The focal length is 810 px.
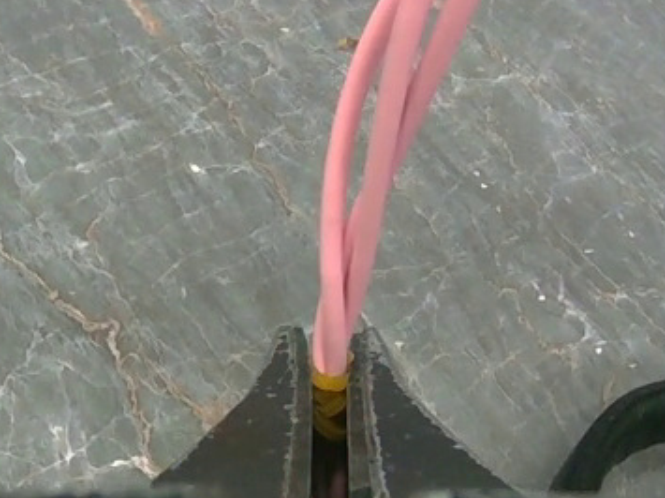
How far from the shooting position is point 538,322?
0.33m

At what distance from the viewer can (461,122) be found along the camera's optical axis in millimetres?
393

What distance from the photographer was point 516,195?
373mm

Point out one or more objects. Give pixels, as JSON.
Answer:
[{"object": "pink cable", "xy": [396, 81]}]

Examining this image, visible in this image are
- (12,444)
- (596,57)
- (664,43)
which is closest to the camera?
(12,444)

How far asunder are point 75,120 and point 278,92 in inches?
3.59

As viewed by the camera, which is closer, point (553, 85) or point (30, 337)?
point (30, 337)

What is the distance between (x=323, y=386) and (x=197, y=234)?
194 millimetres

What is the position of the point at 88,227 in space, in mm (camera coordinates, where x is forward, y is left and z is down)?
(288, 86, -8)

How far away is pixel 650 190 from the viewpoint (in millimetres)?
409

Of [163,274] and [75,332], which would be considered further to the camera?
[163,274]

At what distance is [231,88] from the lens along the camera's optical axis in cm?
35.4

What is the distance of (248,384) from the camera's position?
0.27 meters

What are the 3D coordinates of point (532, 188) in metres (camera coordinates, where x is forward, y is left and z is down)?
(0.380, -0.095, -0.029)

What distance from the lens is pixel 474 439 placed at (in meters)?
0.29

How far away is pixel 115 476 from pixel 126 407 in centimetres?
2.3

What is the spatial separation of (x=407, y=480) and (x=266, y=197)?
0.818ft

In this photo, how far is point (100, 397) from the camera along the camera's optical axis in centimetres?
25.2
